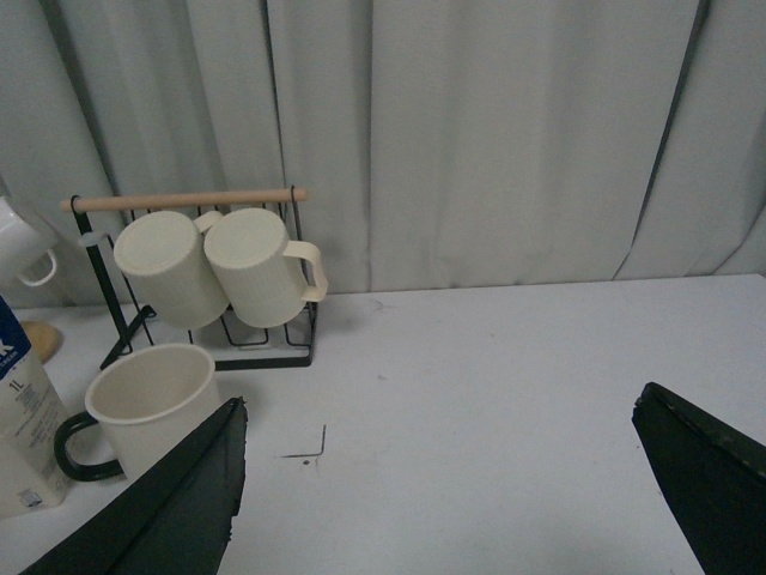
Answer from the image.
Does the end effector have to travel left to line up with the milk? Yes
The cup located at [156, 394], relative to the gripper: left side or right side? Left
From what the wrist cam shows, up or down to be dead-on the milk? Down
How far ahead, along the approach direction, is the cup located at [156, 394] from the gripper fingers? 25 cm
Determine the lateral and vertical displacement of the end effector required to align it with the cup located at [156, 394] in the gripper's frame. Left 21 cm, down 22 cm
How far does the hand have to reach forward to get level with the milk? 17 cm
